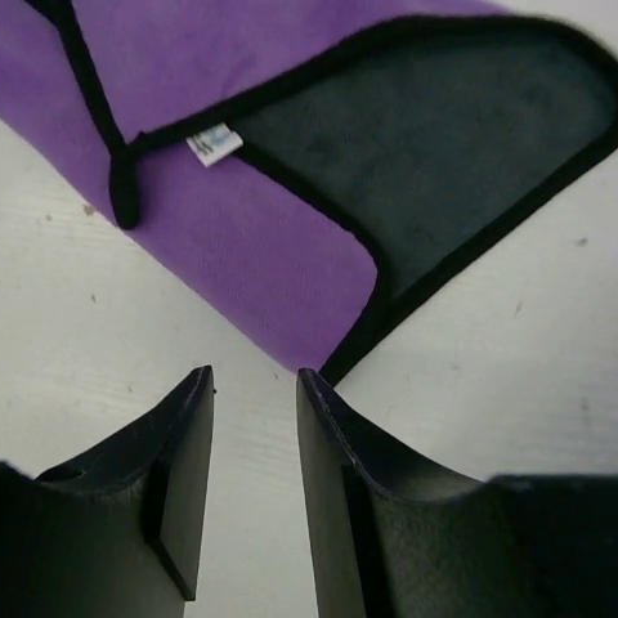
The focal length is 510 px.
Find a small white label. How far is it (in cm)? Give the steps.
Position in the image: (213, 144)
Opposite edges: (196, 153), (233, 132)
Size in pixels = sqrt((233 - 196)**2 + (153 - 132)**2) = 43 px
Physical size ~ 2.1 cm
Distance = focal length * physical size / size in pixels = 510 * 2.1 / 43 = 24.9 cm
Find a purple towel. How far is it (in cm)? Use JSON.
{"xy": [407, 128], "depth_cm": 24.4}
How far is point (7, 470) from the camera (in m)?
0.037
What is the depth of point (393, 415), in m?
0.261
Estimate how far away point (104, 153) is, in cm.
25.0
